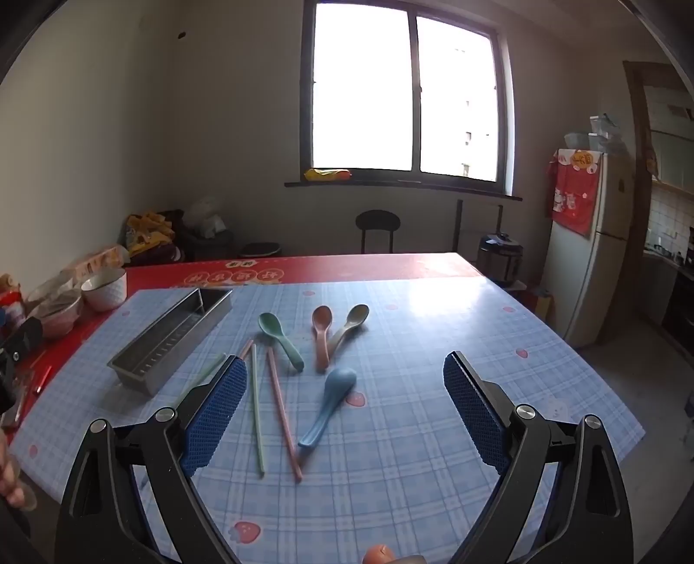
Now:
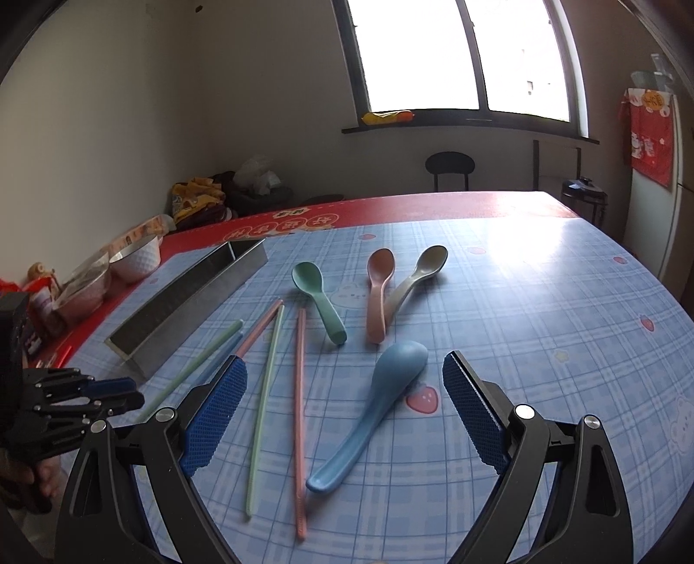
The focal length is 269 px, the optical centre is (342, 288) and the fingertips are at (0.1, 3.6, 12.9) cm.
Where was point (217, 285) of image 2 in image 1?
[201, 325]
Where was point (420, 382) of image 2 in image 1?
[353, 390]
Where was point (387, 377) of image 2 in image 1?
[333, 387]
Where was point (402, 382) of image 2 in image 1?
[342, 390]
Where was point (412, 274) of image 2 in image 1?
[344, 325]
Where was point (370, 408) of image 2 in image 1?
[326, 404]
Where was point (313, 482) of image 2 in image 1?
[302, 442]
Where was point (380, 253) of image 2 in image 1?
[321, 309]
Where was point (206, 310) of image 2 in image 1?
[192, 344]
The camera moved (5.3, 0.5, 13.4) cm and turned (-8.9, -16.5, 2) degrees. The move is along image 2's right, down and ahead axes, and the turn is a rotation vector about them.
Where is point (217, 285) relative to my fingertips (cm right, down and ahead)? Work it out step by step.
Same point in image 1: (201, 325)
Lens distortion: too large to triangulate
Estimated depth ~ 33.1 cm
Right of the camera ~ -16.6 cm
Down from the camera ~ -0.4 cm
Offset = (right, down, depth) - fingertips = (-16.6, -0.4, 33.1) - (0.1, 3.6, 12.9) = (-16.7, -4.0, 20.2) cm
Between the fingers? no
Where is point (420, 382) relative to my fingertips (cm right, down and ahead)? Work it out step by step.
Same point in image 1: (353, 390)
Lens distortion: small
With the camera's turn undone = (353, 390) rotated by (8.9, 16.5, -2) degrees = (434, 347)
Disparity in y = 347 - 382 = -35 px
Pixels from centre = 347 - 288 = 59 px
Depth = (focal length * move down - pixels from centre * move ahead) / disparity = (269 * 0.5 - 59 * 13.4) / (-35) = (134.5 - 790.6) / (-35) = -656.1 / (-35) = 18.7 cm
Right of the camera ~ 5.9 cm
Down from the camera ~ 7.1 cm
Offset = (right, down, depth) - fingertips = (5.9, 7.1, 18.7) - (0.1, 3.6, 12.9) = (5.8, 3.5, 5.8) cm
Between the fingers? no
